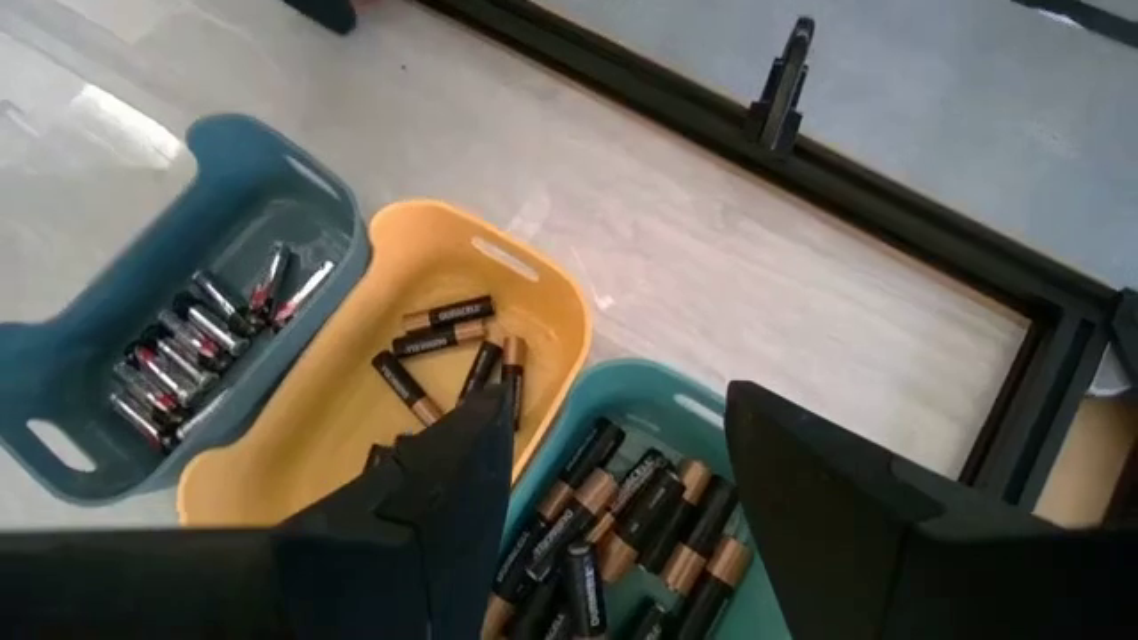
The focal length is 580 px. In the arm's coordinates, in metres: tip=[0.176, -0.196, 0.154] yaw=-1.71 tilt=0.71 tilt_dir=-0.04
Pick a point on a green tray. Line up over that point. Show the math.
Green tray: at (621, 516)
Where the gripper would land: (620, 475)
Error right in the picture ≈ -0.001 m
Error up in the picture ≈ -0.016 m
Picture right, in the arm's axes = (cos(yaw), sin(yaw)) = (cos(-1.71), sin(-1.71)) = (-0.139, -0.990)
Picture up, in the arm's axes = (-sin(yaw), cos(yaw)) = (0.990, -0.139)
Move = error right × picture right + error up × picture up = -0.001 × (-0.139, -0.990) + (-0.016) × (0.990, -0.139) = (-0.016, 0.003) m
Goal = tip + move = (0.176, -0.196) + (-0.016, 0.003) = (0.160, -0.193) m
Distance to move = √((-0.016)² + 0.003²) = 0.016 m
Lined up before the move (within 0.02 m)? 0.016 < 0.02, so yes
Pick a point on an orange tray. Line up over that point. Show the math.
Orange tray: at (445, 347)
Where the gripper would land: (620, 475)
Error right in the picture ≈ -0.080 m
Error up in the picture ≈ 0.057 m
Picture right, in the arm's axes = (cos(yaw), sin(yaw)) = (cos(-1.71), sin(-1.71)) = (-0.139, -0.990)
Picture up, in the arm's axes = (-sin(yaw), cos(yaw)) = (0.990, -0.139)
Move = error right × picture right + error up × picture up = -0.080 × (-0.139, -0.990) + 0.057 × (0.990, -0.139) = (0.068, 0.071) m
Goal = tip + move = (0.176, -0.196) + (0.068, 0.071) = (0.244, -0.125) m
Distance to move = √(0.068² + 0.071²) = 0.098 m
Lined up before the move (within 0.02 m)? 0.098 ≥ 0.02, so no
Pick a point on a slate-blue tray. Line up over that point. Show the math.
Slate-blue tray: at (196, 347)
Where the gripper would land: (620, 475)
Error right in the picture ≈ -0.200 m
Error up in the picture ≈ 0.059 m
Picture right, in the arm's axes = (cos(yaw), sin(yaw)) = (cos(-1.71), sin(-1.71)) = (-0.139, -0.990)
Picture up, in the arm's axes = (-sin(yaw), cos(yaw)) = (0.990, -0.139)
Move = error right × picture right + error up × picture up = -0.200 × (-0.139, -0.990) + 0.059 × (0.990, -0.139) = (0.086, 0.190) m
Goal = tip + move = (0.176, -0.196) + (0.086, 0.190) = (0.262, -0.006) m
Distance to move = √(0.086² + 0.190²) = 0.209 m
Lined up before the move (within 0.02 m)? 0.209 ≥ 0.02, so no
